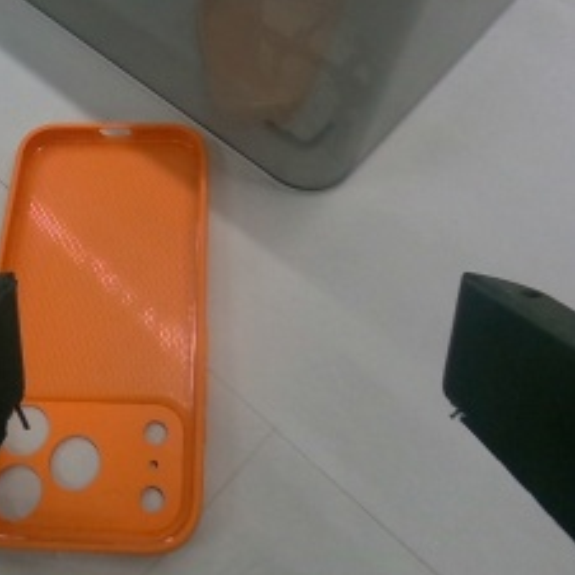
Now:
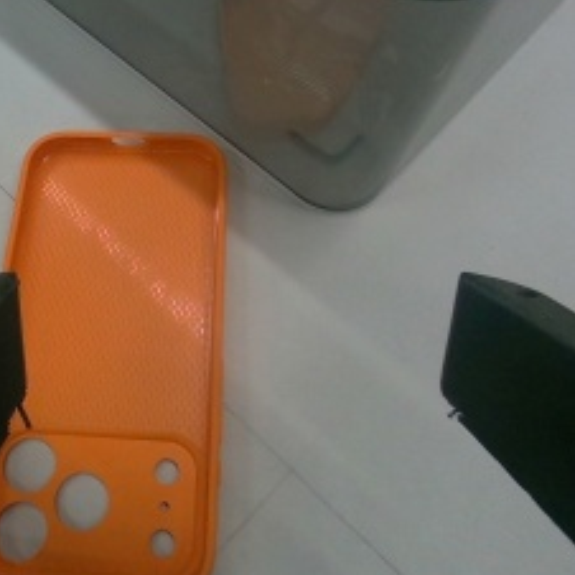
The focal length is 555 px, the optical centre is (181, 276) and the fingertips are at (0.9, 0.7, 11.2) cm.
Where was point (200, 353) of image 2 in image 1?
[185, 322]
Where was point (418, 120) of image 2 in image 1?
[379, 100]
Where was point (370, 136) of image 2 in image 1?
[339, 122]
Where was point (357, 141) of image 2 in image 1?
[328, 127]
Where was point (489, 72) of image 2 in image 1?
[448, 67]
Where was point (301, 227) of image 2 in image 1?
[278, 207]
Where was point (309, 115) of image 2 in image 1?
[282, 105]
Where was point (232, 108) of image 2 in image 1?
[211, 100]
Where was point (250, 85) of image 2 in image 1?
[226, 73]
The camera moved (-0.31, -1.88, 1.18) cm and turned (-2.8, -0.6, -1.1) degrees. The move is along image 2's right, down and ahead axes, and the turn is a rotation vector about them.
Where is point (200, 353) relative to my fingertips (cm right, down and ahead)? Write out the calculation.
In image 1: (185, 322)
Lens distortion: small
Without the rotation = (185, 322) rotated by (2.8, 0.6, 1.1) degrees = (190, 295)
Disparity in y = 295 − 353 = -58 px
Pixels from centre = 295 − 276 = 19 px
Depth = (focal length × move down − pixels from centre × move ahead) ÷ disparity = (555 × (-1.88) − 19 × 1.18) ÷ (-58) = (-1043.4 − 22.42) ÷ (-58) = -1065.82 ÷ (-58) = 18.4 cm
Right of the camera = (x − centre x) × depth ÷ focal length = (200 − 181) × 18.4 ÷ 555 = 0.6 cm
Down from the camera = (y − centre y) × depth ÷ focal length = (353 − 276) × 18.4 ÷ 555 = 2.6 cm
Offset = (right, down, depth) − fingertips = (0.6, 2.6, 18.4) − (0.9, 0.7, 11.2) = (-0.3, 1.9, 7.2) cm
Between the fingers? no
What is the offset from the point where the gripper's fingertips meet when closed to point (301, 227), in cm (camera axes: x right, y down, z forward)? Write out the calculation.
In image 1: (278, 207)
Lens distortion: small
Without the rotation = (278, 207) rotated by (2.8, 0.6, 1.1) degrees = (286, 181)
Disparity in y = 181 − 227 = -46 px
Pixels from centre = 181 − 276 = -95 px
Depth = (focal length × move down − pixels from centre × move ahead) ÷ disparity = (555 × (-1.88) − (-95) × 1.18) ÷ (-46) = (-1043.4 − (-112.1)) ÷ (-46) = -931.3 ÷ (-46) = 20.2 cm
Right of the camera = (x − centre x) × depth ÷ focal length = (301 − 181) × 20.2 ÷ 555 = 4.4 cm
Down from the camera = (y − centre y) × depth ÷ focal length = (227 − 276) × 20.2 ÷ 555 = -1.8 cm
Offset = (right, down, depth) − fingertips = (4.4, -1.8, 20.2) − (0.9, 0.7, 11.2) = (3.5, -2.5, 9.0) cm
Between the fingers? no
